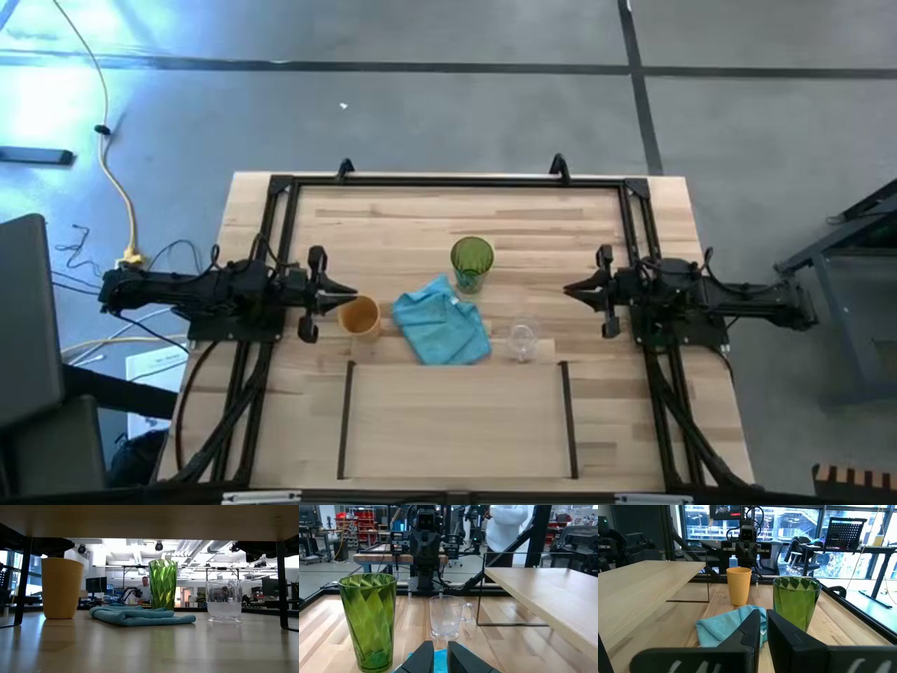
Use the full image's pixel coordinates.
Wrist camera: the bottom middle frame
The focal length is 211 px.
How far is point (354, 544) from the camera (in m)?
4.732
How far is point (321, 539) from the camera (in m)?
5.001
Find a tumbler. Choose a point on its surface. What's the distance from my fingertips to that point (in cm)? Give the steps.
Where the fingertips would meet: pixel (443, 651), depth ≈ 11.0 cm
Tumbler: pixel (369, 623), depth ≈ 32.7 cm
Ahead = object depth - fingertip depth = 32.7 - 11.0 = 21.7 cm
Right of the fingertips ≈ -9.5 cm
Down from the fingertips ≈ -0.6 cm
Total distance = sqrt(ahead^2 + right^2 + down^2) = sqrt(21.7^2 + (-9.5)^2 + (-0.6)^2) = 23.7 cm
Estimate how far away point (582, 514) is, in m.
3.414
